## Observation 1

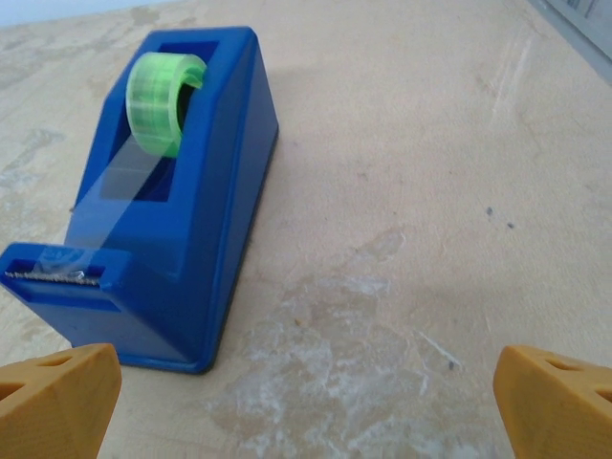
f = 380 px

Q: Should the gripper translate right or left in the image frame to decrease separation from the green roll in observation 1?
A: left
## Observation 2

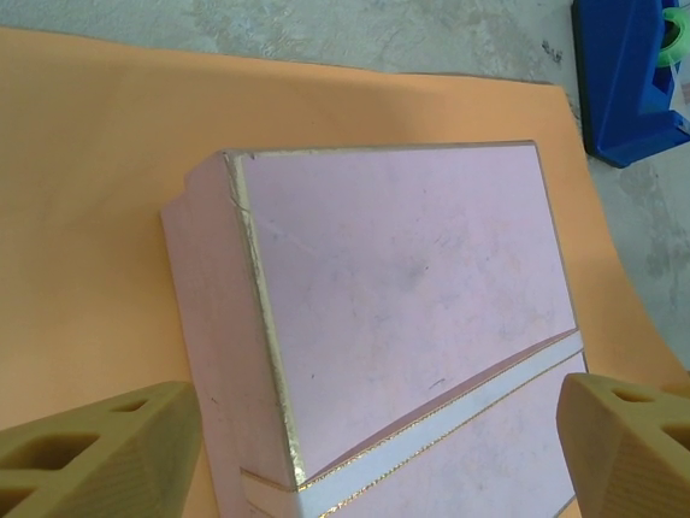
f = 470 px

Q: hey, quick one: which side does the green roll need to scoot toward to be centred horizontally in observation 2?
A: left
